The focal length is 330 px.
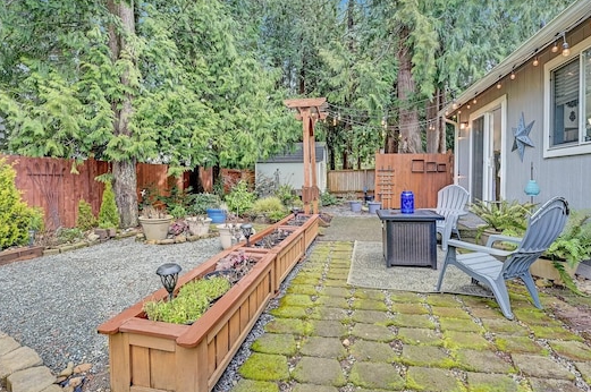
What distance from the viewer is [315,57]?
13409mm

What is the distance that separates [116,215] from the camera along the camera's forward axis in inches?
254

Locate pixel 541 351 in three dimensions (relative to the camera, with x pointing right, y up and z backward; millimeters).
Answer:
(1516, -964, -2072)

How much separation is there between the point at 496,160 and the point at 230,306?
248 inches

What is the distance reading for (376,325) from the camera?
245cm

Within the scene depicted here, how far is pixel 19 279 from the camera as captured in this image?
3.65 meters

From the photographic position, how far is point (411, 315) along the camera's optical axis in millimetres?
2631

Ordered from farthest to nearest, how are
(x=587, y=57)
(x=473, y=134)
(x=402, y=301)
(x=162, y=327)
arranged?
1. (x=473, y=134)
2. (x=587, y=57)
3. (x=402, y=301)
4. (x=162, y=327)

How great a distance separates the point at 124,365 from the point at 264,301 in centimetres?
129

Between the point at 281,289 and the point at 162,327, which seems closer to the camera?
the point at 162,327

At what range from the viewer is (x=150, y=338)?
1.53 metres

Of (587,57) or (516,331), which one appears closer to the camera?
(516,331)

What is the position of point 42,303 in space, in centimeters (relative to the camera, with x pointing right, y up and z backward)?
(-234, -99, -297)

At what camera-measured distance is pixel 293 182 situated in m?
12.7

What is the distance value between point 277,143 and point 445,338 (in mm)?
8132

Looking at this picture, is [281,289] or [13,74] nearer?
[281,289]

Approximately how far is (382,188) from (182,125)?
6270 millimetres

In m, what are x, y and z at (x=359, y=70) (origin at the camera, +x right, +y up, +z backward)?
(2.03, 4.00, -10.85)

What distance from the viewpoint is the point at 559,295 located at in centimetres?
313

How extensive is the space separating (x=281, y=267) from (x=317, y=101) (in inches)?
162

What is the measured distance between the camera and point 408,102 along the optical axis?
36.8 feet

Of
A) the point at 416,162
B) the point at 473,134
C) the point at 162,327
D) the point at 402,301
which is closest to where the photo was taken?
the point at 162,327

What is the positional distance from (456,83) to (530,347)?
390 inches
